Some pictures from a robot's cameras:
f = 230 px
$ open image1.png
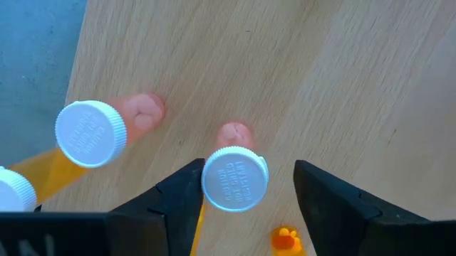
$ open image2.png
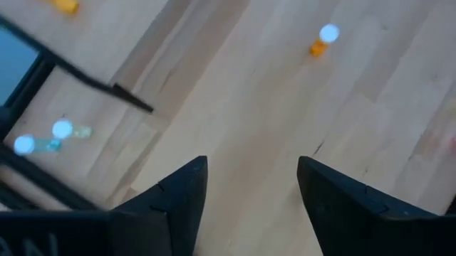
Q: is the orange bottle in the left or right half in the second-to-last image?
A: Left.
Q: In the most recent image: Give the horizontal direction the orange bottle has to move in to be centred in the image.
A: Left.
